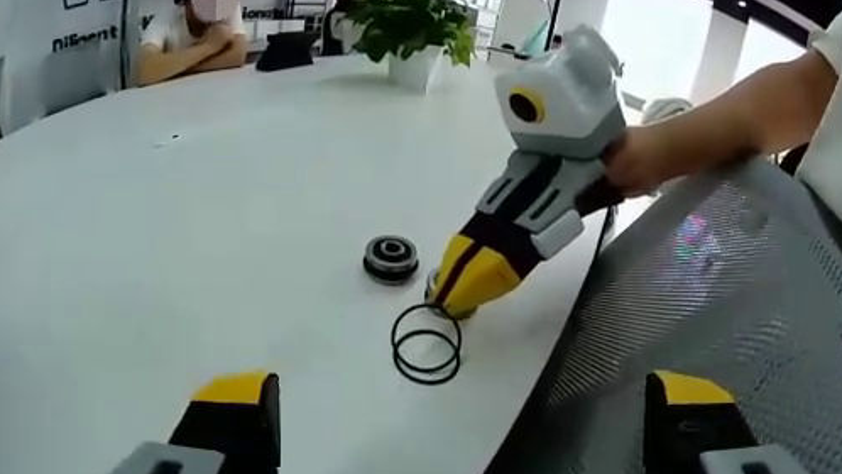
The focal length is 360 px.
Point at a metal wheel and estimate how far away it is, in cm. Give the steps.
Pixel: (393, 258)
Edge pixels: (364, 259), (418, 259)
Apparent span = 418 - 364 = 54 px
True span: about 4.2 cm
Depth = focal length * true span / apparent span = 360 * 4.2 / 54 = 28.0 cm
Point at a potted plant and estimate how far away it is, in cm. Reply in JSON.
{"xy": [408, 19], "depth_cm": 80.0}
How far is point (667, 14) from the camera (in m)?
4.468
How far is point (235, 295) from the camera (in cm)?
21.4
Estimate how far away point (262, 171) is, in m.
0.374
